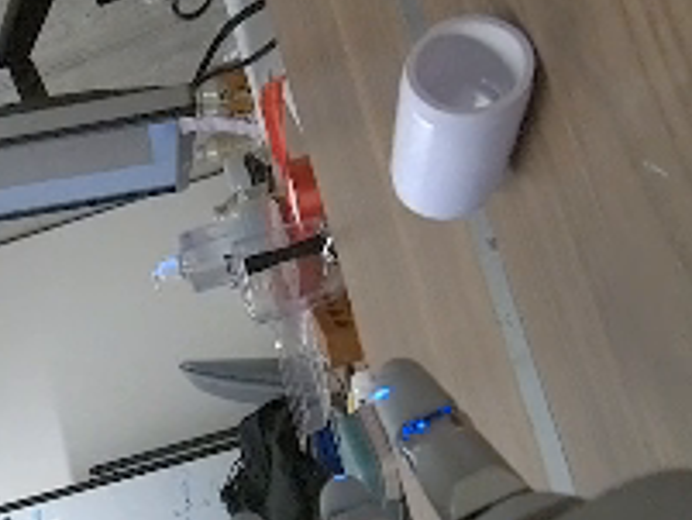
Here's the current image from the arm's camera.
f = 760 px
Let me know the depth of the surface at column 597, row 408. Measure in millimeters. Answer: In this image, the depth of the surface at column 597, row 408 is roughly 239 mm.
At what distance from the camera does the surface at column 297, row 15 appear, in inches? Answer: Measured from the camera, the surface at column 297, row 15 is 20.0 in away.
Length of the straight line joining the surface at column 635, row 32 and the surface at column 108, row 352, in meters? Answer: From the surface at column 635, row 32 to the surface at column 108, row 352 it is 2.222 m.
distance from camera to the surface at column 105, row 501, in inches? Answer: The surface at column 105, row 501 appears at a camera distance of 73.5 in.
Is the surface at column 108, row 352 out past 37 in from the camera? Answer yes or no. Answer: Yes
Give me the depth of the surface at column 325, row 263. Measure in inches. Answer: From the lens, the surface at column 325, row 263 is about 34.6 in away.
